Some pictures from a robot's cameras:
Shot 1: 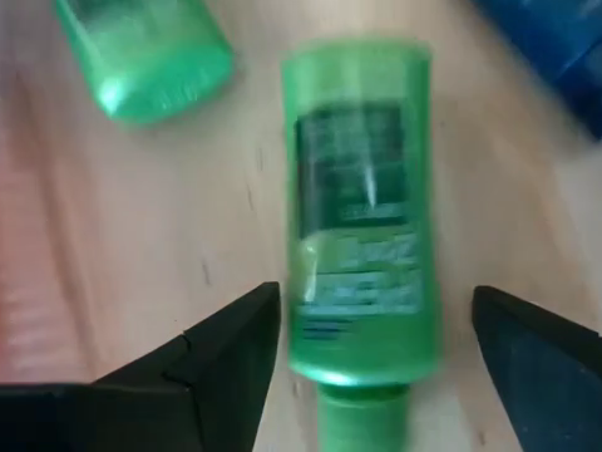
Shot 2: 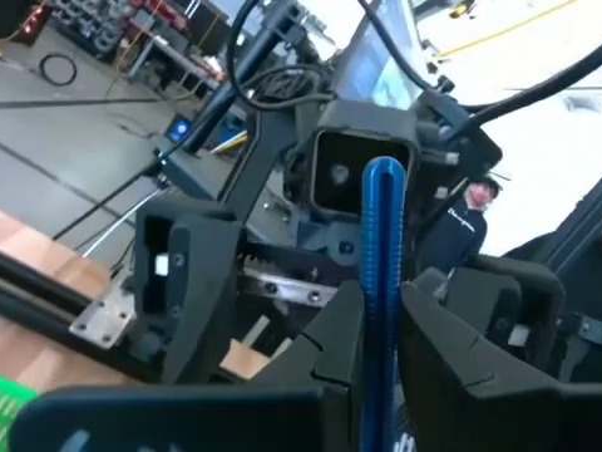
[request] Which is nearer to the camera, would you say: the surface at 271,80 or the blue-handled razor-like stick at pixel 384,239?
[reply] blue-handled razor-like stick at pixel 384,239
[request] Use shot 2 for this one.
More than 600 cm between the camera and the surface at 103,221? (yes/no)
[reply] No.
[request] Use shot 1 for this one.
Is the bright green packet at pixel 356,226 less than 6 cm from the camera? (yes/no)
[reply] No.
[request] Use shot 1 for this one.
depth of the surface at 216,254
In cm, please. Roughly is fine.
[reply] 12
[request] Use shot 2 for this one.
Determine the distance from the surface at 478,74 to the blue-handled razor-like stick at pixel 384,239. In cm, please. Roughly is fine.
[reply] 412
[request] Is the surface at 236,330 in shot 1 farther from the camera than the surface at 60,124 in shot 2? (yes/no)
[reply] No.
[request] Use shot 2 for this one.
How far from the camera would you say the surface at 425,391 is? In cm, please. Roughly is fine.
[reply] 7
